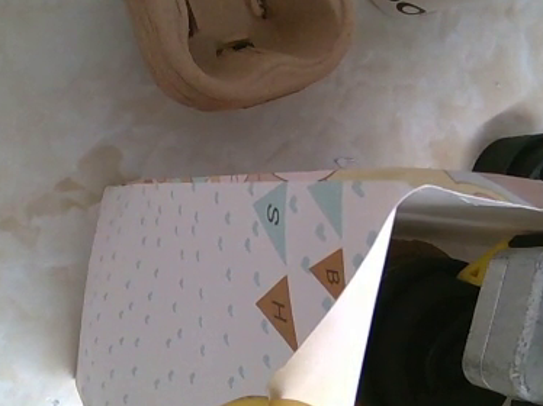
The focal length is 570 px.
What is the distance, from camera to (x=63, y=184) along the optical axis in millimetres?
309

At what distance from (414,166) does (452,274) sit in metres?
0.16

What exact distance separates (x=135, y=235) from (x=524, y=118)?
34.6 centimetres

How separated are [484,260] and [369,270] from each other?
0.16 metres

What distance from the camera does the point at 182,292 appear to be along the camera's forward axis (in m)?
0.18

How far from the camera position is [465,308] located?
0.25 metres

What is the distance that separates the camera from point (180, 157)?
337 millimetres

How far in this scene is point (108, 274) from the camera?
0.890 ft

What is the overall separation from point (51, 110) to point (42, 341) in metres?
0.12

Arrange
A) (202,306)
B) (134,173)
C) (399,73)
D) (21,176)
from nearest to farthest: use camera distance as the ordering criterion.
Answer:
(202,306) → (21,176) → (134,173) → (399,73)

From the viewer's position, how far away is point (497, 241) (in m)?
0.24

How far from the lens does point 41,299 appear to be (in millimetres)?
305

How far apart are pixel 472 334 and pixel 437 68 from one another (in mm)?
290

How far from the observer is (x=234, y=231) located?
152 mm

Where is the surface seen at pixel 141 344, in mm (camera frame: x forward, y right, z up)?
(203, -47, -51)

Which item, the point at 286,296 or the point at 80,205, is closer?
the point at 286,296

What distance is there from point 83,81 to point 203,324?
0.666ft

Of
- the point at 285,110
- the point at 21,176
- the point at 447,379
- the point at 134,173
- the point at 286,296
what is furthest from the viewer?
the point at 285,110

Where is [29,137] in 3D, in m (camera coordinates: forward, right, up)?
(0.301, -0.128, 0.035)

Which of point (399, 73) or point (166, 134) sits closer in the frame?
point (166, 134)

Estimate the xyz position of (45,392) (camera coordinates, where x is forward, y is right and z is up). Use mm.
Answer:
(306, -123, -104)

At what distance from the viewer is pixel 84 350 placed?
28.5cm

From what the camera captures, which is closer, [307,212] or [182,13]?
[307,212]
